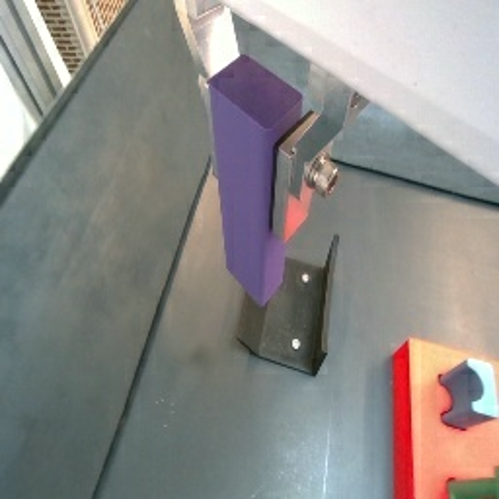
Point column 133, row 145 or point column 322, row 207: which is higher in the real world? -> Point column 133, row 145
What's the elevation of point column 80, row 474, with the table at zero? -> 0.024 meters
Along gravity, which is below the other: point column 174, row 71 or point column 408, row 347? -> Point column 408, row 347
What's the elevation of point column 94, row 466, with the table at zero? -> 0.016 meters
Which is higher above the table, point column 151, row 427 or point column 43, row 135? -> Point column 43, row 135
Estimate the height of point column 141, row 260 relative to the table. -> 0.041 meters
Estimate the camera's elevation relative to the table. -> 0.400 meters
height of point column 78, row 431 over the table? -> 0.037 meters
